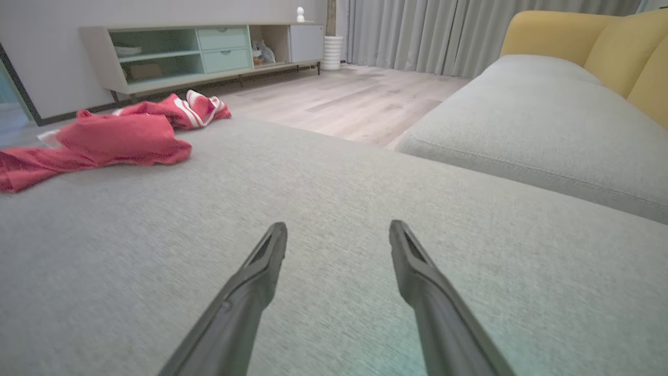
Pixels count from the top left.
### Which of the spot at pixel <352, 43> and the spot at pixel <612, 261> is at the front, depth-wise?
the spot at pixel <612, 261>

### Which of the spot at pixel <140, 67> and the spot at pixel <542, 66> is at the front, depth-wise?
the spot at pixel <542, 66>

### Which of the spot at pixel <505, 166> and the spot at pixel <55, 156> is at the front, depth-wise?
the spot at pixel <55, 156>

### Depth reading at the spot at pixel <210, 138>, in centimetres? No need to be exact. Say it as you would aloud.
thirty-six centimetres

